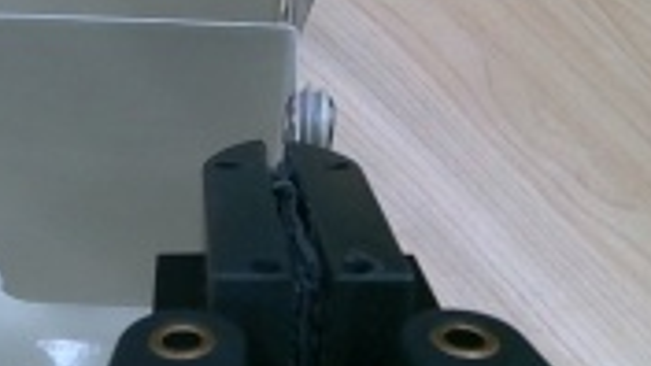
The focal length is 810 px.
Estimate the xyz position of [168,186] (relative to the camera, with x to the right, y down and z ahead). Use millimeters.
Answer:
(-31, 1, 154)

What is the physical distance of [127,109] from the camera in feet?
0.413

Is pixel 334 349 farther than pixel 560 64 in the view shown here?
No

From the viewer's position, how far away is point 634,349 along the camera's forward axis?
10.85 inches

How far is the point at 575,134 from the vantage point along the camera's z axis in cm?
31.0

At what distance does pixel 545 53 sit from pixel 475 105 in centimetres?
3.9

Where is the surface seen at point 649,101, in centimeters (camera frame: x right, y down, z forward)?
(12.0, -3.1, 32.1)

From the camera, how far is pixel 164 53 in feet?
0.361

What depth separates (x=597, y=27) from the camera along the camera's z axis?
0.336 m

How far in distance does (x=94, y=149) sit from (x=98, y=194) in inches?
0.77

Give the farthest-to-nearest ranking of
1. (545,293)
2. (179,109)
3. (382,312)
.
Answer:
(545,293) → (179,109) → (382,312)

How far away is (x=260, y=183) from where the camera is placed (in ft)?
0.315

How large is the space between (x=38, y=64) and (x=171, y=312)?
57 millimetres

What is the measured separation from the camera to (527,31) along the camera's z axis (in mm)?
331

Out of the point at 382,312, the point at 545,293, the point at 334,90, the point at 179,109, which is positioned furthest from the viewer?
the point at 334,90

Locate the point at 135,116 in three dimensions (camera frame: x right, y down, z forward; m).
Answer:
(-0.031, -0.011, 0.128)

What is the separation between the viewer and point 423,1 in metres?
0.332

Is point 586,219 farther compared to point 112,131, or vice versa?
point 586,219

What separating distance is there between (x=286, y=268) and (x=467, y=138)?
0.234 m

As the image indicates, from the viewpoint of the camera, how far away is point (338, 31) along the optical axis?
1.050 feet

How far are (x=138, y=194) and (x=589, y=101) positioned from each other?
0.699 feet

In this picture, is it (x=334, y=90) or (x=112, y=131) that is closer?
(x=112, y=131)

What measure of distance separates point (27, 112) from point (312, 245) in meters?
0.065
